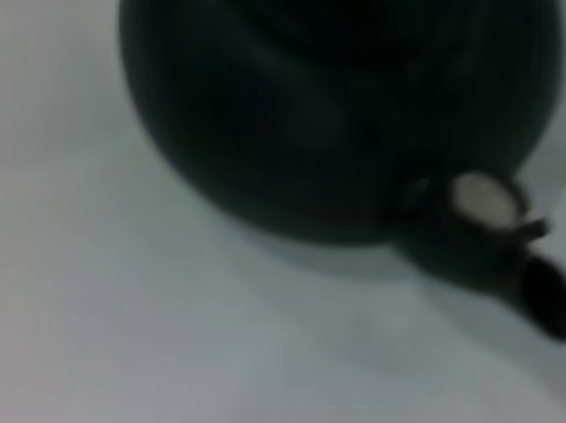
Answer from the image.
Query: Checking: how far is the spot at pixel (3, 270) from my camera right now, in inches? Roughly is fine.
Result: Somewhere near 11 in.
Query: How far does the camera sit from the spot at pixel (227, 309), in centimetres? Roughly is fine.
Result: Maybe 27 cm.
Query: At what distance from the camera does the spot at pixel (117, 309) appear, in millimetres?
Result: Estimated at 270 mm.
